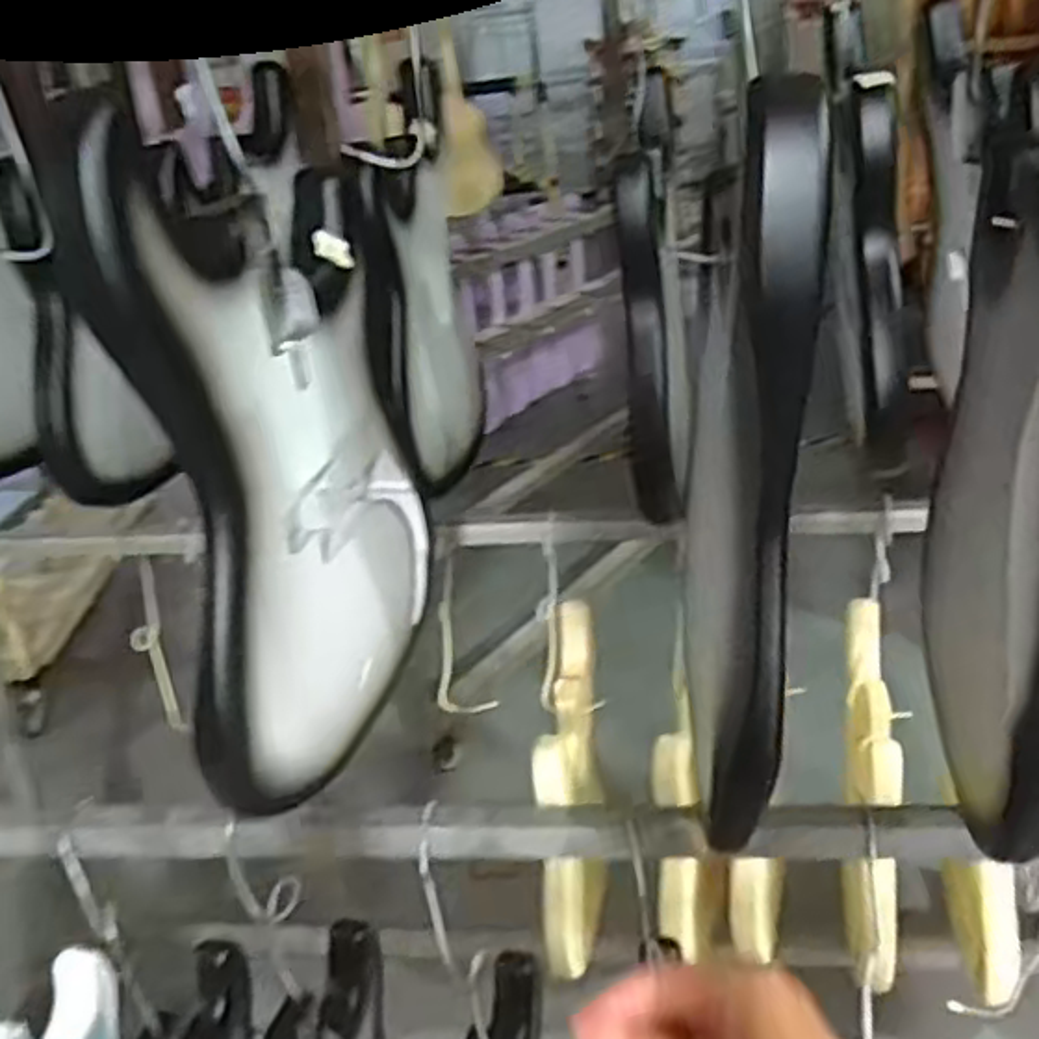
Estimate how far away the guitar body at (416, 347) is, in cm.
119.2
